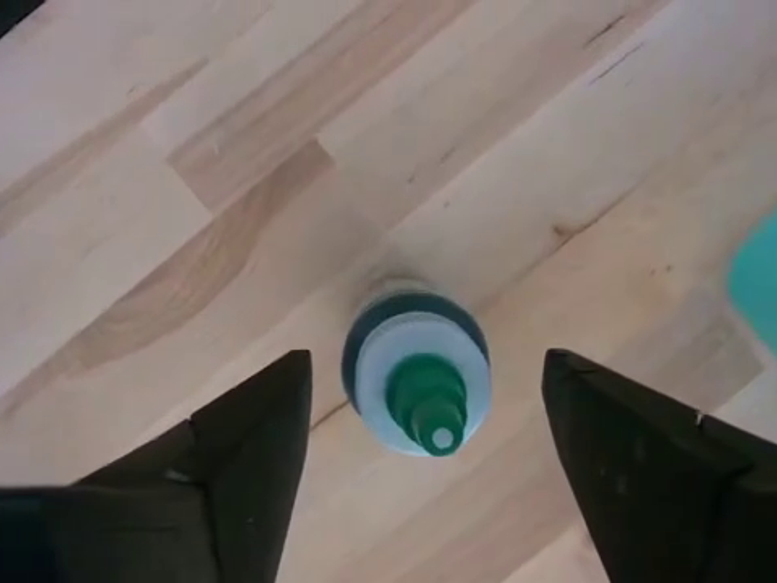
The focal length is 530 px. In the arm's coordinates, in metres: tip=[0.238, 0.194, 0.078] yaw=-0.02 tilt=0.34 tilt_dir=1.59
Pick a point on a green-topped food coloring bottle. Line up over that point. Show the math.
Green-topped food coloring bottle: at (424, 389)
Spot straight below the gripper: (439, 379)
Error right in the picture: about -0.004 m
Error up in the picture: about 0.002 m
Picture right, in the arm's axes = (cos(yaw), sin(yaw)) = (cos(-0.02), sin(-0.02)) = (1.000, -0.020)
Picture up, in the arm's axes = (-sin(yaw), cos(yaw)) = (0.020, 1.000)
Move = error right * picture right + error up * picture up = -0.004 * (1.000, -0.020) + 0.002 * (0.020, 1.000) = (-0.004, 0.002) m
New position = tip + move = (0.238, 0.194) + (-0.004, 0.002) = (0.234, 0.196) m
Distance to move = sqrt((-0.004)^2 + 0.002^2) = 0.004 m
Lined up to begin with (within 0.02 m)? 0.004 < 0.02, so yes
